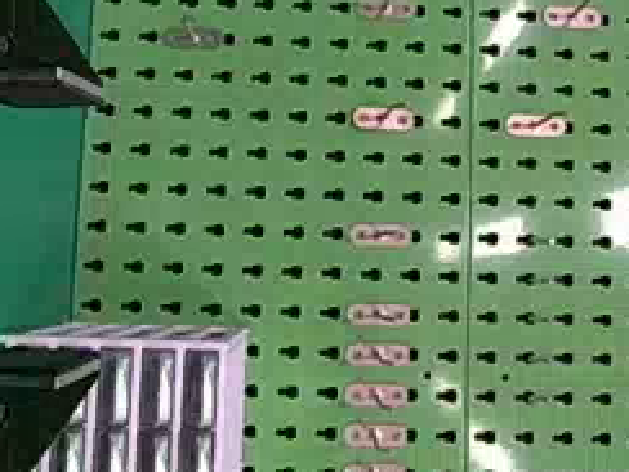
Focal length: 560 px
If I'm looking through this camera, how far away is the spot at (485, 130)? Tell me briefly. 27.8 in, roughly.
what depth is the spot at (622, 150) at
Tell me briefly. Somewhere near 27.7 in.
What is the direct line distance between the spot at (112, 225) and the spot at (622, 150)? Tell me briefly. ~26.1 in
camera to the spot at (604, 1) distance pls
Tell me briefly. Close to 28.3 in.
What's the distance to the spot at (122, 45) from the camera position? Tell me briefly. Close to 28.5 in.
If I drew a straight line from the spot at (122, 45) to the spot at (364, 352), how long would it be? Tell me briefly. Estimated: 19.7 in.
How far does the spot at (333, 73) lie from the point of view of this shot? Tell me briefly. Its depth is about 28.2 in.
